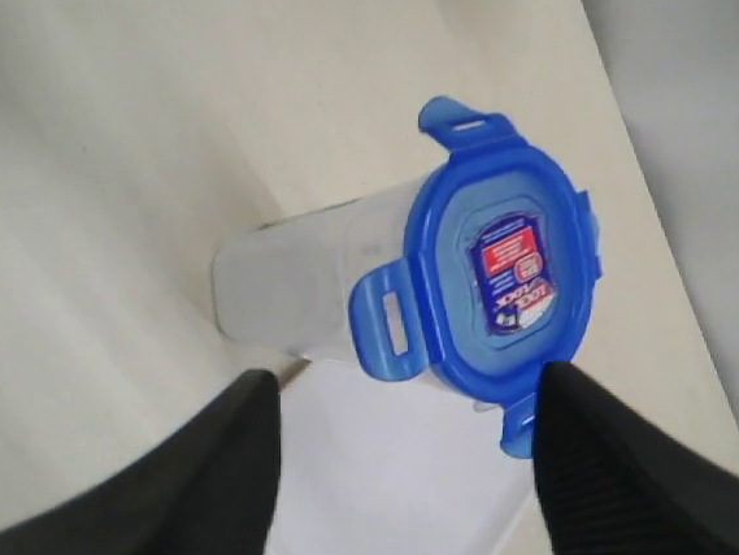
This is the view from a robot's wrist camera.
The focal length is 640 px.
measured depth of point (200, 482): 76 millimetres.
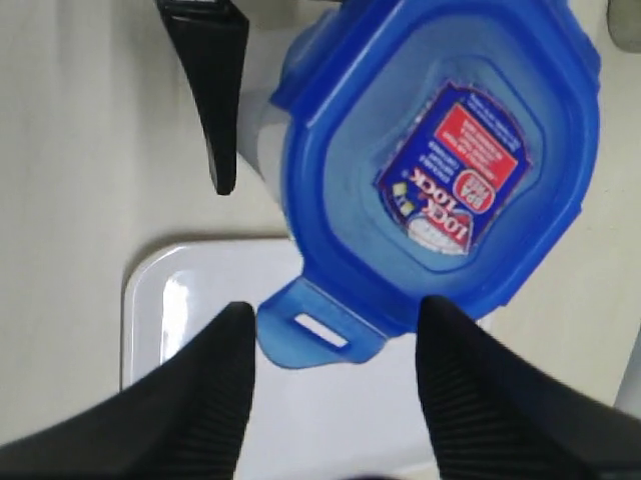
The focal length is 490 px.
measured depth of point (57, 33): 221 millimetres.
